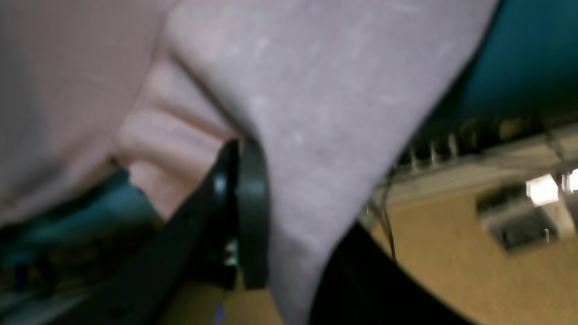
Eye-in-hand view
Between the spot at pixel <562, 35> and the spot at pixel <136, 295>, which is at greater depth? The spot at pixel <562, 35> is further.
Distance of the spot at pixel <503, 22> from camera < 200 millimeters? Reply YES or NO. YES
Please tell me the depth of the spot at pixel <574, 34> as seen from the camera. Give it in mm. Roughly 94 millimeters from the viewpoint.
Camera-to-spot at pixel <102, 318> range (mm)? Close to 52 millimeters.
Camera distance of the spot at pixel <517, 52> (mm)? Close to 100 millimeters.
